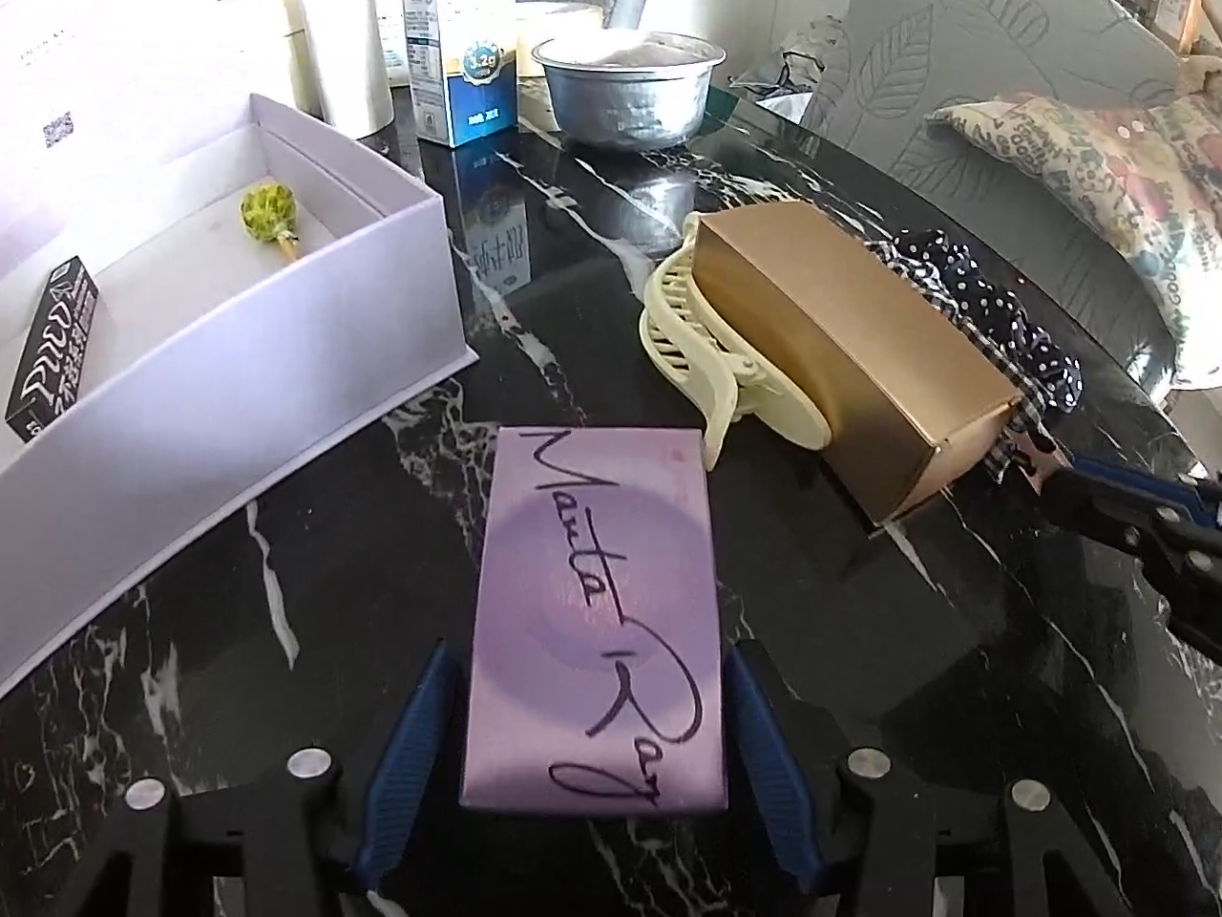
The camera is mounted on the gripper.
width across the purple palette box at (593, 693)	49 mm
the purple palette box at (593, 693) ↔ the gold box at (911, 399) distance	98 mm
